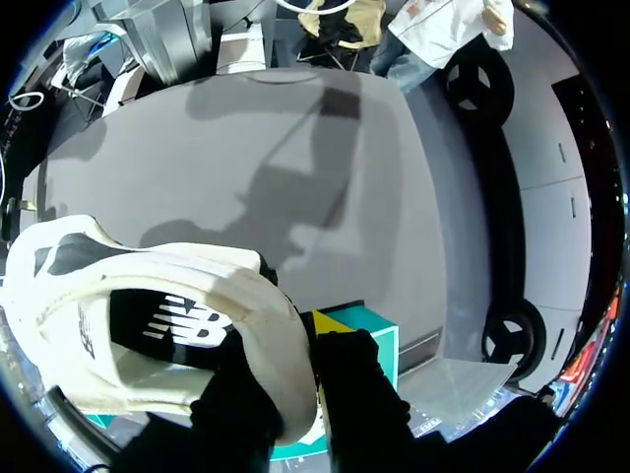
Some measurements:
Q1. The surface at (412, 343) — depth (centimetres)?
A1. 45.9 cm

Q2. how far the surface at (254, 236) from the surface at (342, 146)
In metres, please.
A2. 0.277 m

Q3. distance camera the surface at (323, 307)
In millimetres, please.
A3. 414 mm

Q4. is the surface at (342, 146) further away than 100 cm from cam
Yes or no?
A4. no

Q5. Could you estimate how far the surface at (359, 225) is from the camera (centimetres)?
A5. 43.9 cm

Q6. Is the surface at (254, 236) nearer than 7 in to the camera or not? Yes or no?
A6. no

